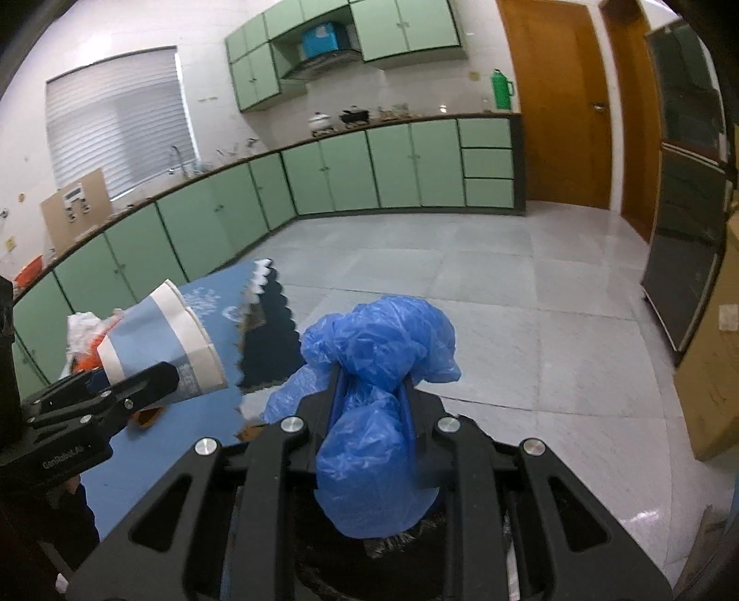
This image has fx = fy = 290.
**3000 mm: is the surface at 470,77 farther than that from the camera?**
no

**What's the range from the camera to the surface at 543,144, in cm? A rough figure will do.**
179 cm

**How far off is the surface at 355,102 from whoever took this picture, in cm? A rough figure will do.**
223 cm

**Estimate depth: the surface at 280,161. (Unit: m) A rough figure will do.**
2.36 m

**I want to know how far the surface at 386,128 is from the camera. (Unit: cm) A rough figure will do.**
184 cm

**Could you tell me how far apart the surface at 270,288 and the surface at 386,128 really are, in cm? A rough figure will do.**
181 cm

